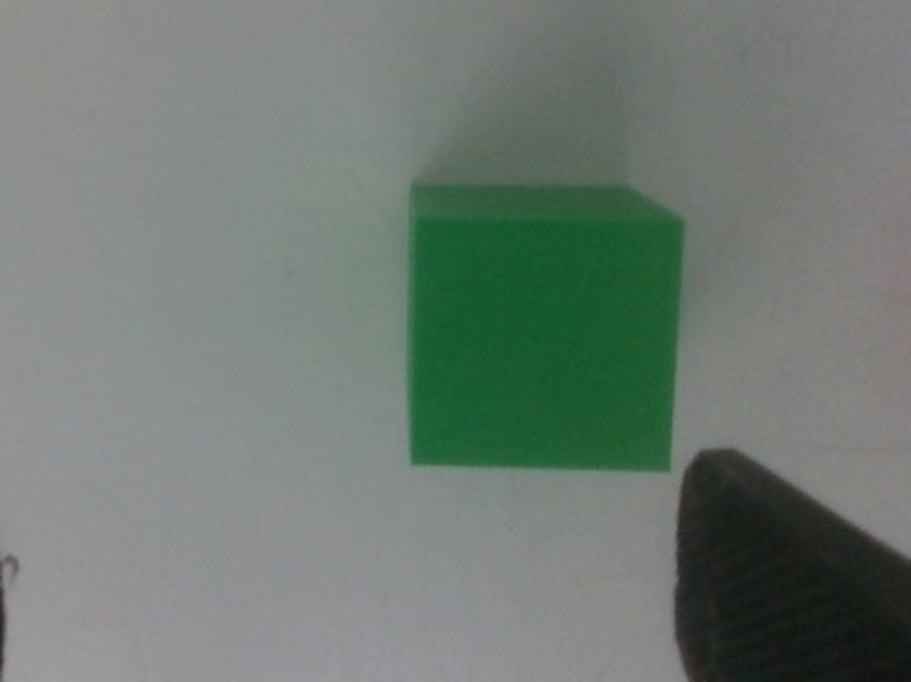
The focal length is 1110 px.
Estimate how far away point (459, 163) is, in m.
0.25
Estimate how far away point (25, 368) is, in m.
0.26
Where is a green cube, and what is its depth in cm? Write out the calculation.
Location: (545, 264)
Edges: (412, 324), (675, 329)
Size in the image = √((675 - 412)² + (329 - 324)²) = 263 px
Real size ≈ 4.8 cm
Distance from the camera = focal length × real size / size in the image = 1110 × 4.8 / 263 = 20.3 cm
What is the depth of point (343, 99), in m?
0.25
